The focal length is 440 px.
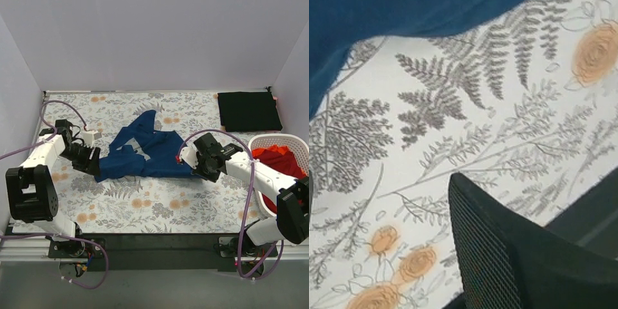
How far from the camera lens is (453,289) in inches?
12.98

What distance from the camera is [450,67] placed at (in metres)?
0.225

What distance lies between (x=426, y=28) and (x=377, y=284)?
168mm

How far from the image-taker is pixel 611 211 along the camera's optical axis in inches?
15.79

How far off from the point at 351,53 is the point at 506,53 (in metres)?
0.091

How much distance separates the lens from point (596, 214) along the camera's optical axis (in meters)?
0.390

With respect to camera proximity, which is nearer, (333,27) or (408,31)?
(333,27)

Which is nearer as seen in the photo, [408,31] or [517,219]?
[517,219]

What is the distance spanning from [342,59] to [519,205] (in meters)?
0.182

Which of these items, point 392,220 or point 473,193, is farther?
point 392,220

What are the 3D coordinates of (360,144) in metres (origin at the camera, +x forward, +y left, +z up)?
(0.217, 0.052, 0.005)

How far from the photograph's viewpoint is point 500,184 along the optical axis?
0.297 meters

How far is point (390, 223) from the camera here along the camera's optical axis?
0.258 meters

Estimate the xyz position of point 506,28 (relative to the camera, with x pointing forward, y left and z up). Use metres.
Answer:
(0.234, -0.022, 0.066)

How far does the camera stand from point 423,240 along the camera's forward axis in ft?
0.929

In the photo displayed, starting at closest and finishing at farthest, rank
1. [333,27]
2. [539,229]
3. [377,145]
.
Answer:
[539,229], [333,27], [377,145]

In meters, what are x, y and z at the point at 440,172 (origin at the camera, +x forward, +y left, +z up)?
(0.260, 0.014, -0.010)

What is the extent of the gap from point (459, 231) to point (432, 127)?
11.6cm

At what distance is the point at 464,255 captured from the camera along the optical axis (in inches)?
4.84

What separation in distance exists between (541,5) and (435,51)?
0.066 metres

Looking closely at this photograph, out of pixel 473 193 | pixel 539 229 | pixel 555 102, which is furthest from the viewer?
pixel 555 102

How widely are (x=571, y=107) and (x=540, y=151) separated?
0.034m

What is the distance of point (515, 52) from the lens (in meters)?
0.247
